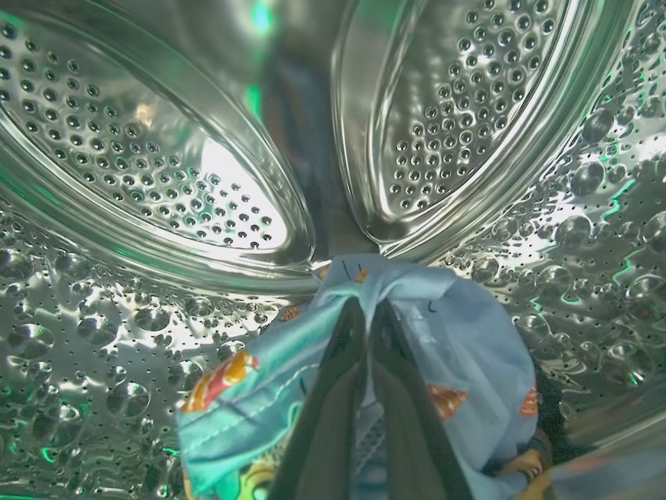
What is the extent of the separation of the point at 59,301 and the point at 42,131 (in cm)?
13.5

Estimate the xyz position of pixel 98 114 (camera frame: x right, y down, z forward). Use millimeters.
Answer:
(-180, -104, 276)

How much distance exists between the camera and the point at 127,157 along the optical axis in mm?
298

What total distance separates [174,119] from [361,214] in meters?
0.171

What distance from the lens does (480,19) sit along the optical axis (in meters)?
0.239

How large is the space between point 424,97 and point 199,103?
0.567 feet

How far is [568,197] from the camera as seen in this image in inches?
9.37

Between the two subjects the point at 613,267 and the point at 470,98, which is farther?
the point at 470,98

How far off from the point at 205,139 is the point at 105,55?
0.081 metres

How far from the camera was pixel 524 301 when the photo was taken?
23.4 centimetres

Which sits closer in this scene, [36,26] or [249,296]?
[36,26]

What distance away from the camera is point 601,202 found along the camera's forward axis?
0.213m

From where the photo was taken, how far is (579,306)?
0.203 meters

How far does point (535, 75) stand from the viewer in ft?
0.858

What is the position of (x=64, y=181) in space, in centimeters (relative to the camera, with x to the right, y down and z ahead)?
(-22.5, -5.7, 30.1)

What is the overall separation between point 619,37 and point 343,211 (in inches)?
9.46

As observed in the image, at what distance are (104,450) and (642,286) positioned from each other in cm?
33.7

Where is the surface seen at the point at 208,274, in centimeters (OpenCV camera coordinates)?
(-12.2, 2.5, 34.7)

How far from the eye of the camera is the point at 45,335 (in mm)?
242

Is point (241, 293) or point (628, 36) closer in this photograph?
point (628, 36)

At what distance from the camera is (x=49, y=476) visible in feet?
0.628
